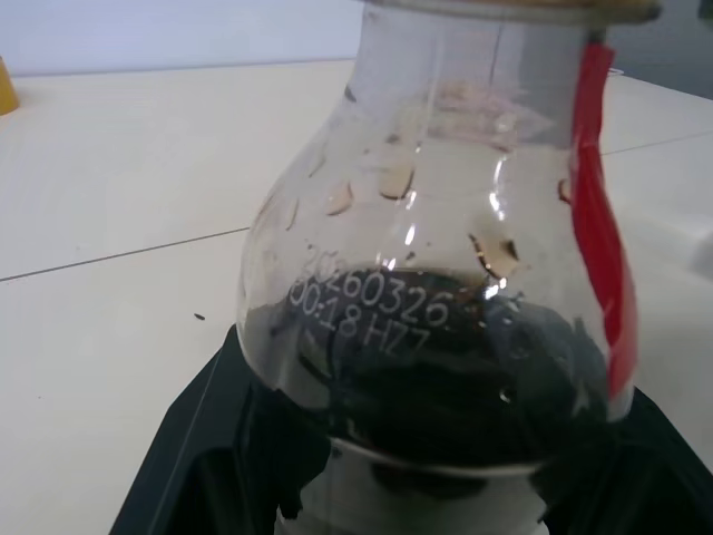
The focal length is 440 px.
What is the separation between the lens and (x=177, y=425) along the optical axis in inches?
2.47

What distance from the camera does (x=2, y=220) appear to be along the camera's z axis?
25.1 cm

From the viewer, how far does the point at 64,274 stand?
0.22 m

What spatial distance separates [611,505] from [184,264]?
0.690 ft

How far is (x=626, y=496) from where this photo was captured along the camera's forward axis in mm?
65

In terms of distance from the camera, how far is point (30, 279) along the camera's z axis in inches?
8.35

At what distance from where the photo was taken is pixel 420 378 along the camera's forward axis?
73 mm

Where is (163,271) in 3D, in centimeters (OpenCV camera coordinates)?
(-9.9, 0.1, 22.3)

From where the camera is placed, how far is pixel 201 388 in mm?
68

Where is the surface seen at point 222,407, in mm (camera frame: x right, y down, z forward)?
(-20, 20, 65)

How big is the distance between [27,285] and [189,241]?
0.256 feet

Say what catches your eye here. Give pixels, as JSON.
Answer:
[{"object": "red label strip", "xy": [602, 279]}, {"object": "drink", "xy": [445, 379]}, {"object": "bottle", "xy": [445, 324]}]

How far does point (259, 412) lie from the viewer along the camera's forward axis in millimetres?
66
